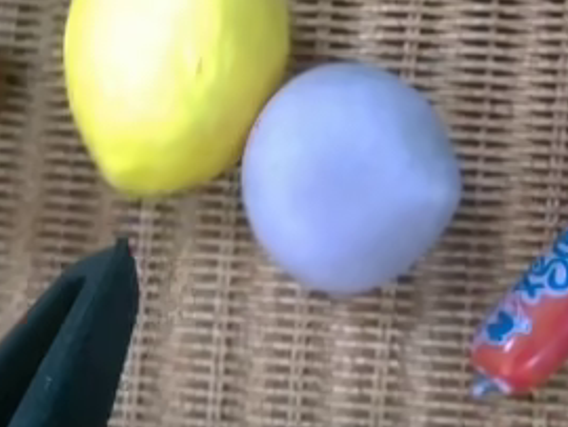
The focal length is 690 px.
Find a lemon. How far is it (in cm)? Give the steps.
Position in the image: (177, 11)
Endpoints: (64, 57), (287, 57)
Size in pixels = 287 - 64 = 223 px
True size: about 6.4 cm
Depth = focal length * true size / size in pixels = 690 * 6.4 / 223 = 19.8 cm
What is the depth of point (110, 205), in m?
0.242
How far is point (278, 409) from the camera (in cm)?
23.5
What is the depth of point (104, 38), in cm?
18.6
